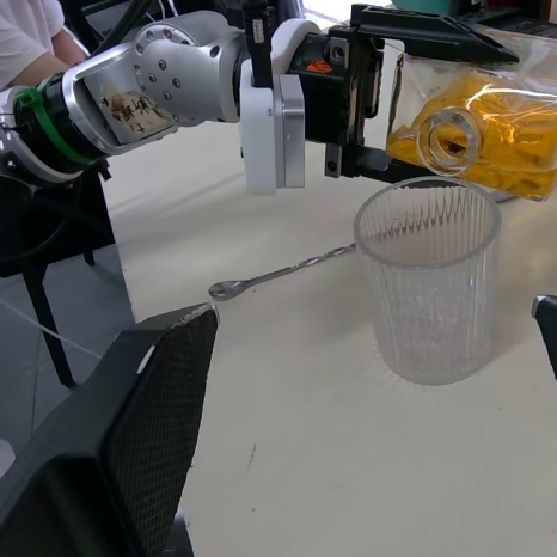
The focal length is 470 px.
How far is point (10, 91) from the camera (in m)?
0.299
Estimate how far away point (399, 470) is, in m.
0.231
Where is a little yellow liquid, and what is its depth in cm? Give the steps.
Position in the image: (527, 126)
Edges: (471, 180), (501, 79)
Span in the image = sqrt((501 - 471)^2 + (180 - 79)^2) = 105 px
Real span ≈ 4.8 cm
Depth = focal length * real span / span in the image = 470 * 4.8 / 105 = 21.5 cm
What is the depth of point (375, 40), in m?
0.241
